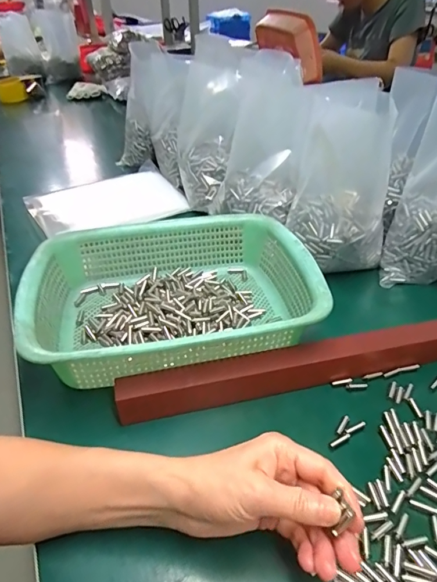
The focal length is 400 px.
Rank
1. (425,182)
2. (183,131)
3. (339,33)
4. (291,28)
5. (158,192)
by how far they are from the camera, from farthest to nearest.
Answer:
(339,33) > (291,28) > (158,192) > (183,131) > (425,182)

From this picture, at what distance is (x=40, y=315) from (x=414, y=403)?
372mm

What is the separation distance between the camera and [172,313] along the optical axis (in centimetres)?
44.8

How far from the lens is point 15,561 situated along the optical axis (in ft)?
1.50

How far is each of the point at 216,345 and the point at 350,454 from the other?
0.488ft

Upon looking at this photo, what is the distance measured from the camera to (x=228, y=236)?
53.3 cm

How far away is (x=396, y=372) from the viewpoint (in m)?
0.41

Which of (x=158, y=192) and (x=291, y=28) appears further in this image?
(x=291, y=28)

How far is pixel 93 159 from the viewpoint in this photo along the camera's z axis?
147.2 cm

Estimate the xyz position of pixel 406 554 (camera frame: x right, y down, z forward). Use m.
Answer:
(0.131, 0.183, 0.279)

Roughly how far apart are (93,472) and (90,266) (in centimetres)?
29.6

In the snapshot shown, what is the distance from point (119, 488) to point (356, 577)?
0.554 feet

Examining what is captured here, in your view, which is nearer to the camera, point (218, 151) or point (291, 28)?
point (218, 151)

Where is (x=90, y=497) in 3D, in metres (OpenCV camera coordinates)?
(-0.085, 0.137, 0.266)

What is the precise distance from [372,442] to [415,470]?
38mm

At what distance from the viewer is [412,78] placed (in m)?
0.53

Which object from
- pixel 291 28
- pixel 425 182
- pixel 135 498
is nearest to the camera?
pixel 135 498

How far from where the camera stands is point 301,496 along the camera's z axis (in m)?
0.25

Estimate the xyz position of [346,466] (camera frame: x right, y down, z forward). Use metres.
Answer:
(0.107, 0.146, 0.336)

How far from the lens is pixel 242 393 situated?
386mm

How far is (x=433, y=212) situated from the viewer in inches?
19.62

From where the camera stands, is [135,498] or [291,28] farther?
[291,28]

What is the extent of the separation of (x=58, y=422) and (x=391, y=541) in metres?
0.30
